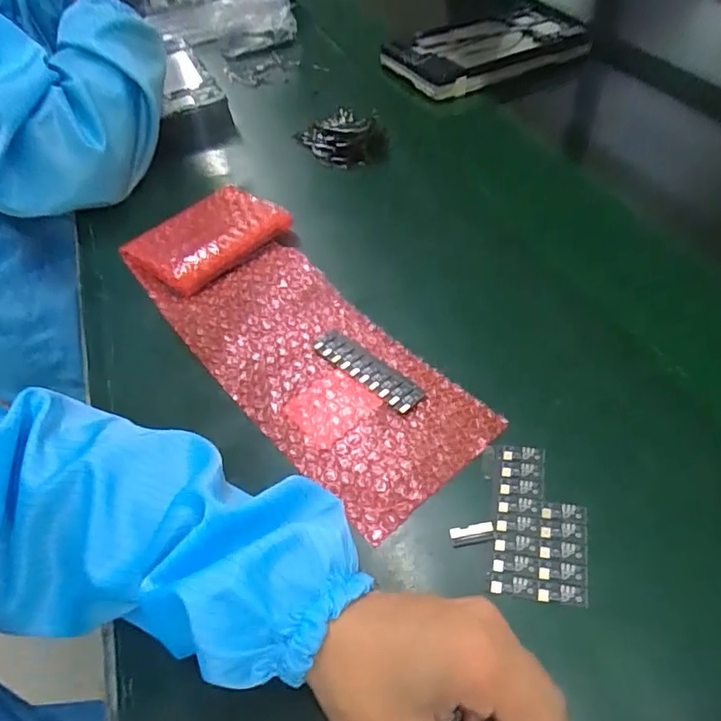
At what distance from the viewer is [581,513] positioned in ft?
0.94

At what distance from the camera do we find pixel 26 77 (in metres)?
0.51

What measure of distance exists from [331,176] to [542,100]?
1.194 feet

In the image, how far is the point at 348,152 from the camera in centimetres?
58.6

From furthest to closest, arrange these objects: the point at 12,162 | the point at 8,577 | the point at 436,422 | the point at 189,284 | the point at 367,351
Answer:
1. the point at 12,162
2. the point at 189,284
3. the point at 367,351
4. the point at 436,422
5. the point at 8,577

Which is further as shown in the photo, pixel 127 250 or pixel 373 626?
pixel 127 250

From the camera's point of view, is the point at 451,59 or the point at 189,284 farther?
the point at 451,59

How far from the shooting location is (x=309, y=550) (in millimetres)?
229

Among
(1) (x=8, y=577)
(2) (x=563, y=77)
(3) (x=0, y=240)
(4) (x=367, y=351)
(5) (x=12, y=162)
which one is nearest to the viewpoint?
(1) (x=8, y=577)

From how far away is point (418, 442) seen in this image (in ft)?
1.09

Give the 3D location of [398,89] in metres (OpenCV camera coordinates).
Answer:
(0.056, -0.376, 0.770)

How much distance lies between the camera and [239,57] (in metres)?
0.86

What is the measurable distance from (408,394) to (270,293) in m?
0.15

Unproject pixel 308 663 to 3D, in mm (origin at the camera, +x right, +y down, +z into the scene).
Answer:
(-21, 125, 204)

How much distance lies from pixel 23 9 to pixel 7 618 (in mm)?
788

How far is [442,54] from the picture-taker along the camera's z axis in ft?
2.44

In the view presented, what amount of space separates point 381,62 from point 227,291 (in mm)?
482

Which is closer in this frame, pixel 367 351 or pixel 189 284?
pixel 367 351

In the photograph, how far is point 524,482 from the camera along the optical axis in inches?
12.08

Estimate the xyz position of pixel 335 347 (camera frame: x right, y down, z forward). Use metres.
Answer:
(-0.018, -0.008, 0.396)

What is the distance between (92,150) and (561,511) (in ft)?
1.69

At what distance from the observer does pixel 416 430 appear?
340mm

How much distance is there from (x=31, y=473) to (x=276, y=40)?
33.25 inches
